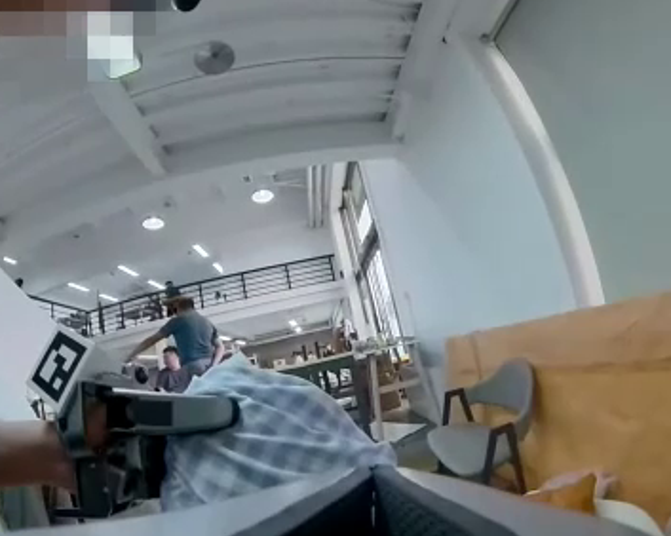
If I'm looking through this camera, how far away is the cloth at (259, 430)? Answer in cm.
About 19.4 cm from the camera.
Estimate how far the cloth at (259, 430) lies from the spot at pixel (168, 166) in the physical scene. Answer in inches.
It comes to 99.4 in.
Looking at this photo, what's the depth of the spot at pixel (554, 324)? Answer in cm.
About 98.3 cm.
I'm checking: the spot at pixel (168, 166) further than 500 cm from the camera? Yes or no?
No
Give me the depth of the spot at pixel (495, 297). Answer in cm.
Approximately 144.8 cm.
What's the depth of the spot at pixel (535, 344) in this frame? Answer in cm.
The camera is 109.3 cm from the spot at pixel (535, 344).
